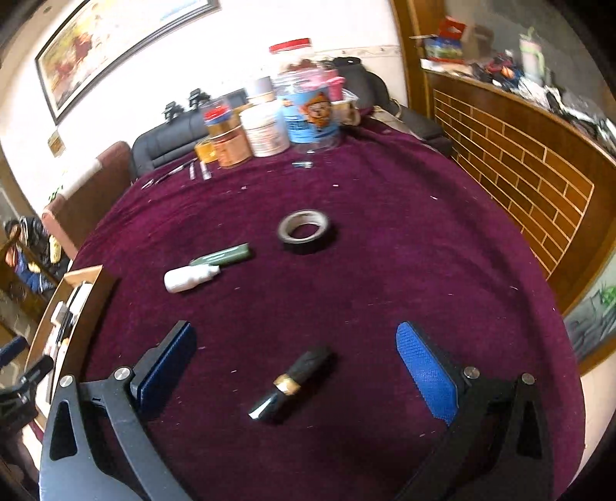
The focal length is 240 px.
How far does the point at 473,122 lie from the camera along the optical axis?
25.48 inches

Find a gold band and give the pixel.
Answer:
(289, 382)

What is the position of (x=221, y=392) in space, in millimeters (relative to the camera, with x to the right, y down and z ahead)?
(-63, 118, 169)

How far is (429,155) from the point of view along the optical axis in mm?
298

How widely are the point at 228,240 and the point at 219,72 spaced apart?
1593mm

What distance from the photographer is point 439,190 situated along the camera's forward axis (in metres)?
0.260

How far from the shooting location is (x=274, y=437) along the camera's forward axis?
136mm

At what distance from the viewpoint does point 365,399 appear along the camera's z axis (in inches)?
5.59

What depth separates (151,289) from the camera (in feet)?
0.923

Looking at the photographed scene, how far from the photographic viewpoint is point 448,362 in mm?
68

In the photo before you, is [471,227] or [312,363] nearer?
[312,363]

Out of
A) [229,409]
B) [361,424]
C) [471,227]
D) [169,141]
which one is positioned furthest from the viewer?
[169,141]

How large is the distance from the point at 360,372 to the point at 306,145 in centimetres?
39.2

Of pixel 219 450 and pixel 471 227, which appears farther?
pixel 471 227

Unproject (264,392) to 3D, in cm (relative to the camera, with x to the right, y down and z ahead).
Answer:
(-2.5, 11.0, 16.4)

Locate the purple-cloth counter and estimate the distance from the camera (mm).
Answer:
(404, 269), 209 mm

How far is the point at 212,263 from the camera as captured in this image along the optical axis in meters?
0.267

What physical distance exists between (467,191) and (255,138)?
0.396 metres

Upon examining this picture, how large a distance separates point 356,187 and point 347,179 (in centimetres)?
2.7
